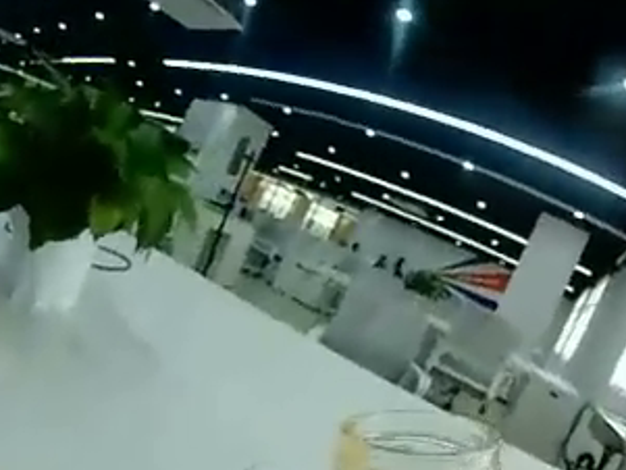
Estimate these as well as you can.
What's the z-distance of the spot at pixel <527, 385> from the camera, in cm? I'd say 246.3 cm.
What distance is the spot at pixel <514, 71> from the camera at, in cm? 299.2 cm.
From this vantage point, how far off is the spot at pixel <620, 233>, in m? Estimated at 4.226 m.
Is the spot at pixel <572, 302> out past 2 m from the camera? Yes
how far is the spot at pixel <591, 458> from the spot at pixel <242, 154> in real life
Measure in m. Approximately 4.126 m.
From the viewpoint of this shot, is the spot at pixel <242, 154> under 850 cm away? Yes
